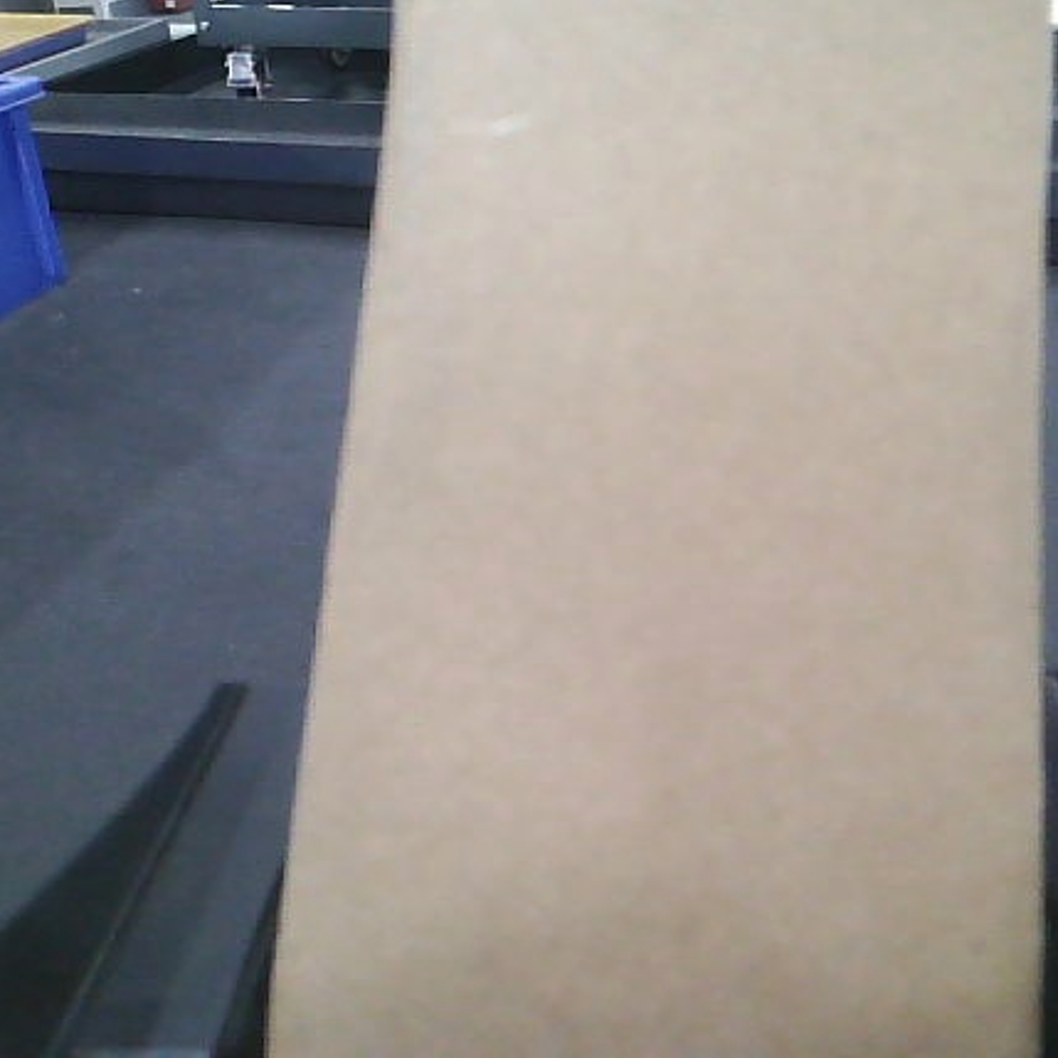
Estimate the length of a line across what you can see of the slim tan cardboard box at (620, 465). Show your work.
True size ≈ 4.9 cm
Endpoints: (340, 462), (1038, 470)
Size in pixels = √((1038 − 340)² + (470 − 462)²) = 698 px
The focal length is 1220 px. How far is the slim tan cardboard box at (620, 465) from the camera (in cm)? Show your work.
Distance from the camera = focal length × true size / size in pixels = 1220 × 4.9 / 698 = 8.6 cm
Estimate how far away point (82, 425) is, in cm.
83.7
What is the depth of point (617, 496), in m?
0.084
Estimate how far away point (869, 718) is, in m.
0.082
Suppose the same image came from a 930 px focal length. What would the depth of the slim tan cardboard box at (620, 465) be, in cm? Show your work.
Distance from the camera = focal length × true size / size in pixels = 930 × 4.9 / 698 = 6.5 cm
